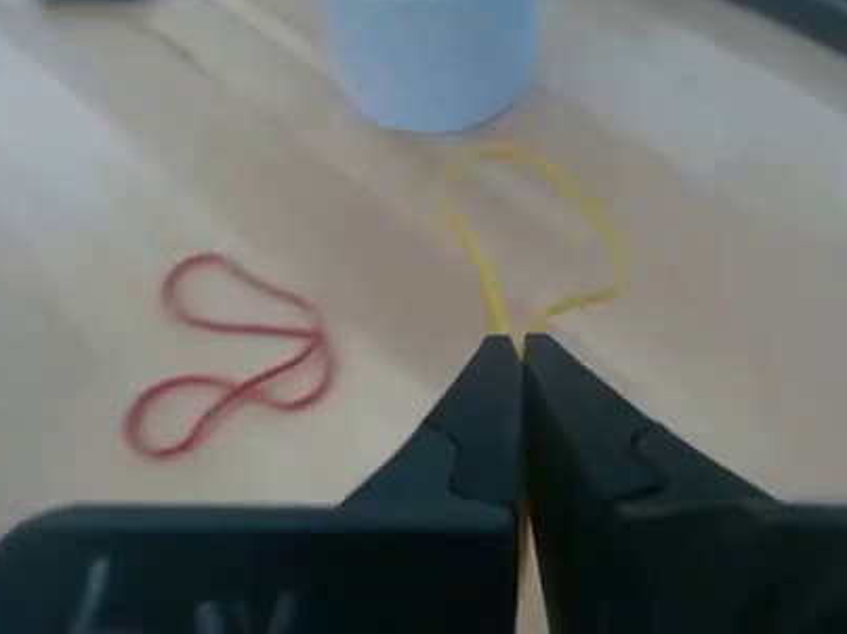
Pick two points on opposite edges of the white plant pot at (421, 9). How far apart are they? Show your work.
Physical span ≈ 8.7 cm
Edges: (316, 14), (534, 14)
Apparent span = 534 - 316 = 218 px
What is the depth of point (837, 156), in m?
0.28
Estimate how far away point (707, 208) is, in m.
0.27
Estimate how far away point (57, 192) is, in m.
0.30
